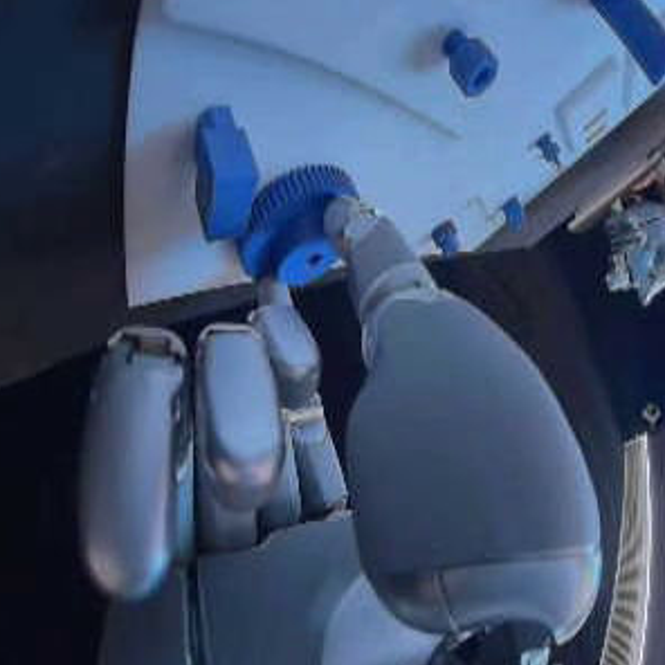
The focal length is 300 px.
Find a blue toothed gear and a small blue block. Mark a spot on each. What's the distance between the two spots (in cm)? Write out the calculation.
Blue toothed gear: at (295, 221), depth: about 12.1 cm
Small blue block: at (223, 169), depth: about 6.4 cm
Offset across the image: about 1.0 cm
Depth offset = 12.1 - 6.4 = 5.7 cm
Straight-line distance = sqrt(offset across the image^2 + depth offset^2) = sqrt(1.0^2 + 5.7^2) = 5.8 cm
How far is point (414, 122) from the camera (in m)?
0.115
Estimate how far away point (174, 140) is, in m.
0.071
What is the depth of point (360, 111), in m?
0.097
